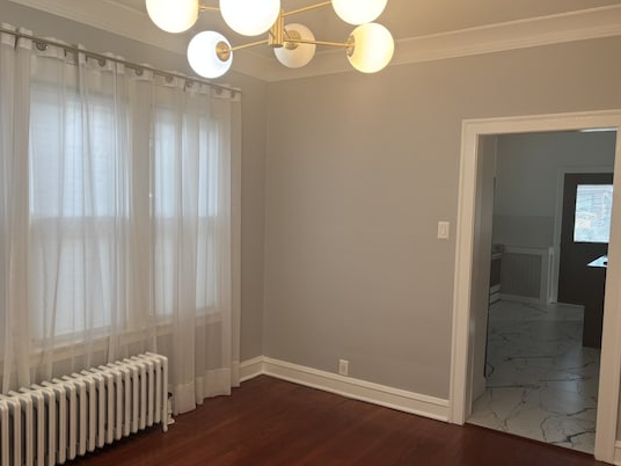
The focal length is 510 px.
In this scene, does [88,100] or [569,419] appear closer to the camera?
[88,100]

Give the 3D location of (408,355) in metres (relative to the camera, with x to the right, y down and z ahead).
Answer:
(0.72, 0.91, 3.82)

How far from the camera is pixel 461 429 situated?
3547 mm

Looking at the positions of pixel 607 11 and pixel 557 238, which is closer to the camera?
pixel 607 11

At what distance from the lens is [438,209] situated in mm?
3642

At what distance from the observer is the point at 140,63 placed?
3.29 m

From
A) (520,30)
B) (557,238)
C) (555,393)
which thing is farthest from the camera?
(557,238)

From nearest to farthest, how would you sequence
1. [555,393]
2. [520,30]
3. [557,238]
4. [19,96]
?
[19,96] → [520,30] → [555,393] → [557,238]

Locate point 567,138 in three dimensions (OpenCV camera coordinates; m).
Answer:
(3.86, -1.42, 7.94)

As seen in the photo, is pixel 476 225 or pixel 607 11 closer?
pixel 607 11

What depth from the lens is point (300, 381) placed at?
4.32m

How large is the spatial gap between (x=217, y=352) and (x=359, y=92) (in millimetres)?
2264

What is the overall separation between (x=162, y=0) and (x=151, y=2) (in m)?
0.06

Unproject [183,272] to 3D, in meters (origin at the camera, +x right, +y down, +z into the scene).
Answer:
(-0.89, 0.28, 3.57)

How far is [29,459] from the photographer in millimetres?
2553

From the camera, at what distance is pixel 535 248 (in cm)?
821

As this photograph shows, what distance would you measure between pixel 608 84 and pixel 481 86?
0.72m

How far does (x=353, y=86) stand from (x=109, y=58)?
1774 millimetres

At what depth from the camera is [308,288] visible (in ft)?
14.0

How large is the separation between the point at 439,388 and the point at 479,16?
2479 mm

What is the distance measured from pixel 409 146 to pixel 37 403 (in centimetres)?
285

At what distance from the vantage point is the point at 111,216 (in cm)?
310

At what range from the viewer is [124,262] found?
125 inches
